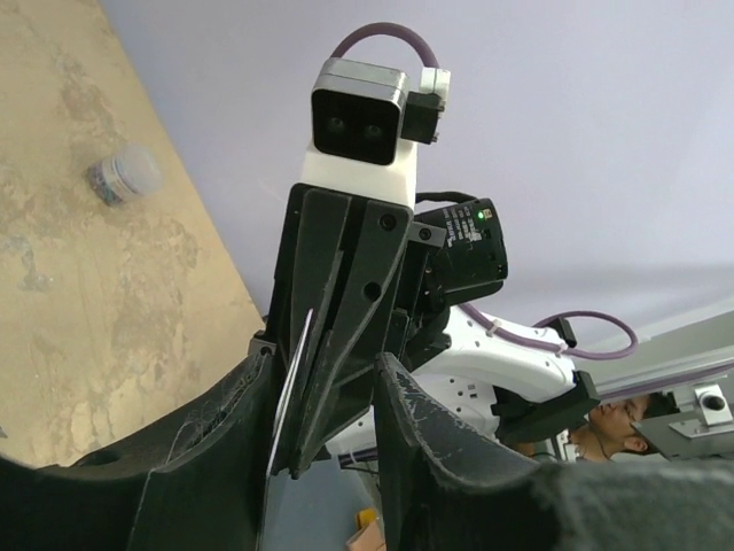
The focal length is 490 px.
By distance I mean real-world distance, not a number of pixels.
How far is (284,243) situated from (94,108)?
49.3cm

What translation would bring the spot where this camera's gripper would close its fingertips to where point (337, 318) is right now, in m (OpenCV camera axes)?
(0.001, -0.008, 0.060)

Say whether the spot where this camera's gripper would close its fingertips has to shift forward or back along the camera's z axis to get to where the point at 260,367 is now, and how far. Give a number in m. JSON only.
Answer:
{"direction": "back", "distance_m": 0.024}

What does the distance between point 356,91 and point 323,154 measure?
0.138ft

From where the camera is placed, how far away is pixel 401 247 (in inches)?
8.82

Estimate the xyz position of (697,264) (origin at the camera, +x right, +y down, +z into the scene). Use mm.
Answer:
(520, -17, 789)

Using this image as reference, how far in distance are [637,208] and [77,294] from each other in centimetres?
75.6

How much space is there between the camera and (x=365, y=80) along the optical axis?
220 mm

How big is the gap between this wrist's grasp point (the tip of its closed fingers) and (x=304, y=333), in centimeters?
5.4

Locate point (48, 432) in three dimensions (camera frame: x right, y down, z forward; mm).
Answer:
(-270, 132, 403)

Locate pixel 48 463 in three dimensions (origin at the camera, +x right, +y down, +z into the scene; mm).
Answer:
(-264, 155, 394)

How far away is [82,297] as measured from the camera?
0.48m

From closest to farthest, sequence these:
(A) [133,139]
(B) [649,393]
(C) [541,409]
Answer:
(C) [541,409] → (A) [133,139] → (B) [649,393]

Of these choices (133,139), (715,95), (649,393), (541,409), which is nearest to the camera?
(541,409)

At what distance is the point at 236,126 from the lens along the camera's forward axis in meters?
0.73

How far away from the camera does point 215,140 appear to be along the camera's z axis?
74.5 cm

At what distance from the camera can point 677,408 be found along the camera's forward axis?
852 mm

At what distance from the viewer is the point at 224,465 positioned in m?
0.09

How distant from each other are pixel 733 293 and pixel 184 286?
0.86 metres

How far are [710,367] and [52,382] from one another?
89.9 centimetres

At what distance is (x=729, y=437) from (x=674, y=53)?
1.827 feet

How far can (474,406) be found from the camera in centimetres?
54.2

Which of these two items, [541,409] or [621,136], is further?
[621,136]

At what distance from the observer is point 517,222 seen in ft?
2.57

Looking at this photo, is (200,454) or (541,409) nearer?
(200,454)

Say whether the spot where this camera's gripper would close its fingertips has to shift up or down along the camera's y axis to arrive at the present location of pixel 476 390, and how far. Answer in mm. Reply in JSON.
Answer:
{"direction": "down", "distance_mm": 98}

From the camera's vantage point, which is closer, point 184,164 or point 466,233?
point 466,233
